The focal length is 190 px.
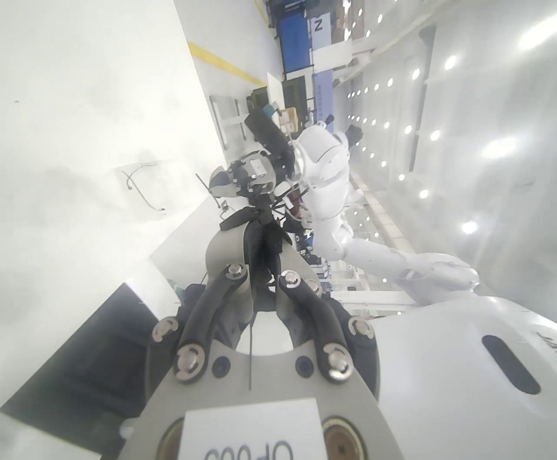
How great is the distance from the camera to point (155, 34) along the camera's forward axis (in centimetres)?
38.9

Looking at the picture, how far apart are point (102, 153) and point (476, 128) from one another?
541.7cm

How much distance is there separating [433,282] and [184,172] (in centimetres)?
65.1

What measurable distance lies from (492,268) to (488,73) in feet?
10.96

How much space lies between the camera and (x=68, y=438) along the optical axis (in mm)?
443

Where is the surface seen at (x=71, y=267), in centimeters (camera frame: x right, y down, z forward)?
(-23.8, 4.7, 23.5)

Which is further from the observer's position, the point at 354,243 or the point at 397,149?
the point at 397,149

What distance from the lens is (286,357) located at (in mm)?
63

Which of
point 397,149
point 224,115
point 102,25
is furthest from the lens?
point 397,149

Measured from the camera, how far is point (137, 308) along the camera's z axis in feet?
2.12

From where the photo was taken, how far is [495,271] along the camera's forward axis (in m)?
3.45

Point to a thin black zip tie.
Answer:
(250, 350)

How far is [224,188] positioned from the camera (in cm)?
34.3

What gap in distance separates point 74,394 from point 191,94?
803 mm

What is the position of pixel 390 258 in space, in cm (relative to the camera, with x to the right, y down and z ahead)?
(32.7, 8.1, 51.5)

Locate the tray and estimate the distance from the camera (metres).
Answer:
[129, 198], 0.315 metres

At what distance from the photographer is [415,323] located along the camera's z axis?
1.150 ft

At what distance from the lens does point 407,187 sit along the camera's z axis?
5099 mm

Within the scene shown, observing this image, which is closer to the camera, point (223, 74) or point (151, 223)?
point (151, 223)
